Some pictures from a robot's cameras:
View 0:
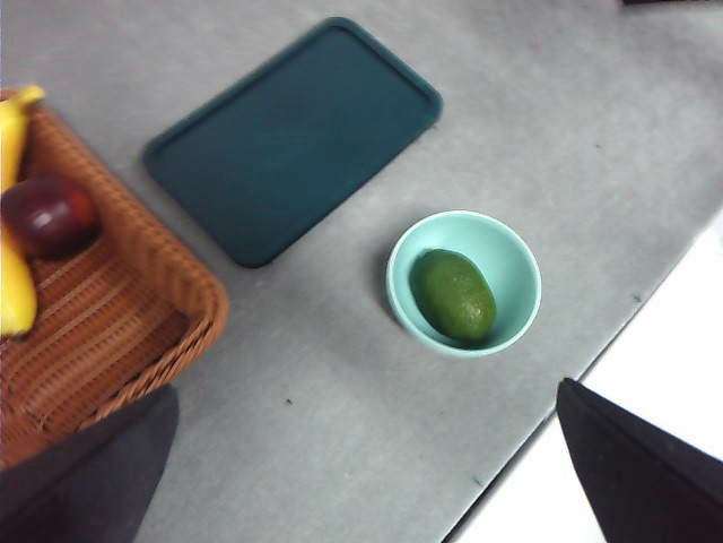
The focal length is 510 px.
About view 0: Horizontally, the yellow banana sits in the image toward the left.
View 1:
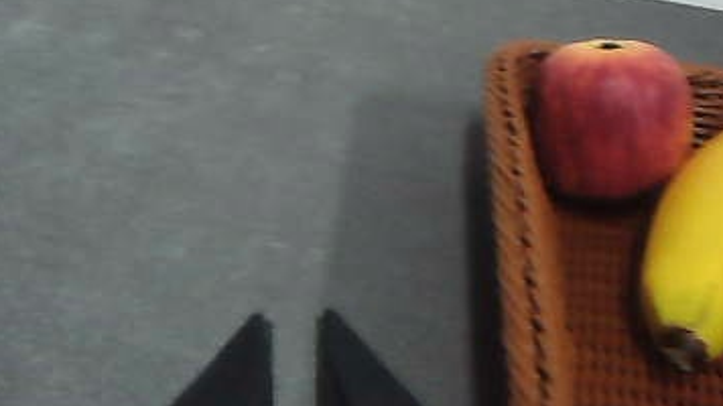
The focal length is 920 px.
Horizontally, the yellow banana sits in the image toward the right.
